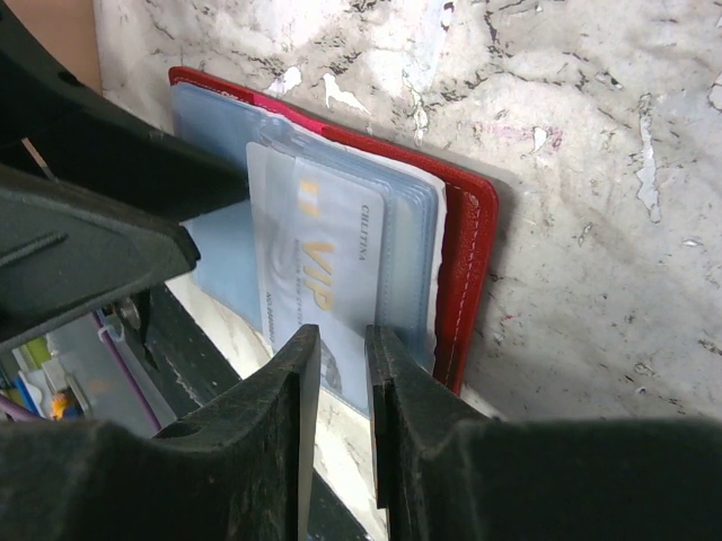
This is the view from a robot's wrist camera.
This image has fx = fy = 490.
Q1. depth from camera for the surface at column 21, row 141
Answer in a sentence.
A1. The surface at column 21, row 141 lies at roughly 18.3 centimeters from the camera.

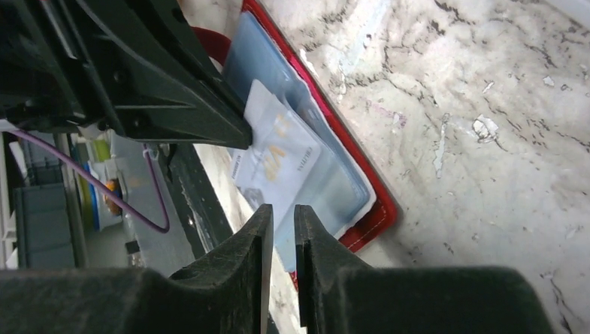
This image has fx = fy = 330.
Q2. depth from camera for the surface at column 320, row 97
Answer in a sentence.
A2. The surface at column 320, row 97 lies at roughly 16.2 centimeters from the camera.

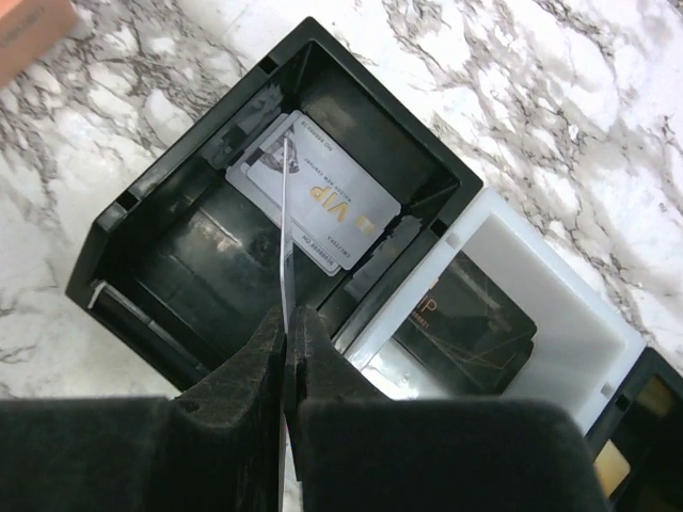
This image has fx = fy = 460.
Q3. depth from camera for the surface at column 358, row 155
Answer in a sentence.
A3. The surface at column 358, row 155 lies at roughly 28.4 centimeters from the camera.

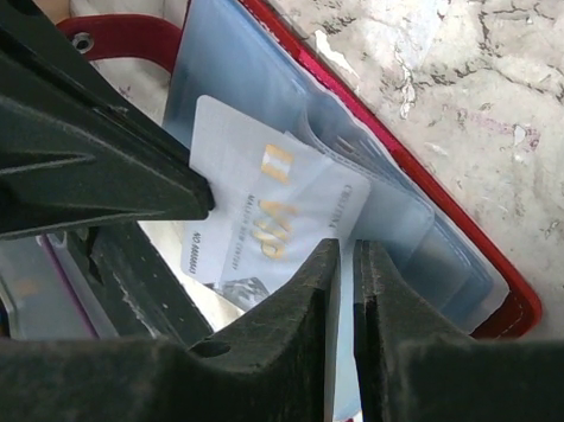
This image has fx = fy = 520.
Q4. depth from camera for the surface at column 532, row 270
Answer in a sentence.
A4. The surface at column 532, row 270 lies at roughly 11.8 centimeters from the camera.

